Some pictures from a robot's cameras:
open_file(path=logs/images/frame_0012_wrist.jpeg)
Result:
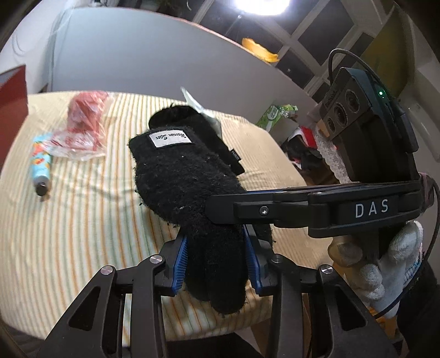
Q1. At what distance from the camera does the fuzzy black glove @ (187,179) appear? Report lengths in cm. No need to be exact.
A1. 12 cm

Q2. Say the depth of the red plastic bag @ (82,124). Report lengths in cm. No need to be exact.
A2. 16 cm

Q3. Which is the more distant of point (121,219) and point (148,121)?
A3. Point (148,121)

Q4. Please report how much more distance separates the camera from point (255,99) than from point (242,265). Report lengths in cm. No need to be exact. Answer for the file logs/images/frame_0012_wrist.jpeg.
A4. 70 cm

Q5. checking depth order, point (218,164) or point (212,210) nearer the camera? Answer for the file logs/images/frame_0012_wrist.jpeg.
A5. Point (212,210)

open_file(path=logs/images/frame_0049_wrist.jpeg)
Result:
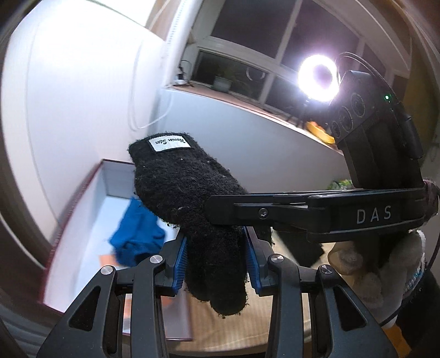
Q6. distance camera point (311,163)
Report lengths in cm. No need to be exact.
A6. 86 cm

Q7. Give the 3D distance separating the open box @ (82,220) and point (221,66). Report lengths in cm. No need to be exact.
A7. 137 cm

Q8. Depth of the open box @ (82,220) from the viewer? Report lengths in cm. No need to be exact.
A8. 22 cm

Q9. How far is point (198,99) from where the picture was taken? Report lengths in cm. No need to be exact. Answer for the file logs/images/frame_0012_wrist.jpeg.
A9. 71 cm

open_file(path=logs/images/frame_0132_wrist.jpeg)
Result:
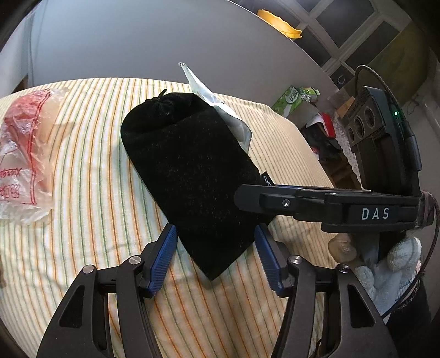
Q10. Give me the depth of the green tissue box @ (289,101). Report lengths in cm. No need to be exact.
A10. 70 cm

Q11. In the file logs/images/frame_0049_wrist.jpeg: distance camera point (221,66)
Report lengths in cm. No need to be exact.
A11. 113 cm

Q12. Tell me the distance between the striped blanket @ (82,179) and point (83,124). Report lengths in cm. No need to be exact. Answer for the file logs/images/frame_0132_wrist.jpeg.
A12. 7 cm

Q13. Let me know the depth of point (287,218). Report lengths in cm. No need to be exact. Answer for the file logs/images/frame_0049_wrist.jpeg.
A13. 7 cm

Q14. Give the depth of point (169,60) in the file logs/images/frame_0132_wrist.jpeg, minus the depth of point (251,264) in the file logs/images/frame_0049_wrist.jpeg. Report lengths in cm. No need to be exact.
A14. 37 cm

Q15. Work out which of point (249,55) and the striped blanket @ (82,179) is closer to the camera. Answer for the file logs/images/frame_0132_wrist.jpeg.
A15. The striped blanket @ (82,179)

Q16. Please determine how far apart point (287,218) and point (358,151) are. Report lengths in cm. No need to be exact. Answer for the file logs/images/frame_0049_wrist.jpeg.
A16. 7 cm

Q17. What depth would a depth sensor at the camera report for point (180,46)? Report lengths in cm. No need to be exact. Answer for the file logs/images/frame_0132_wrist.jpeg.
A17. 41 cm

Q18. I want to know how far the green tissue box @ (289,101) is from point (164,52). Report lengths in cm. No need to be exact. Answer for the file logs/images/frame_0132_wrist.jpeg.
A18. 59 cm

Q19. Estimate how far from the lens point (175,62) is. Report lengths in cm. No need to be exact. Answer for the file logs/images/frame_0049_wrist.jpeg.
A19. 67 cm

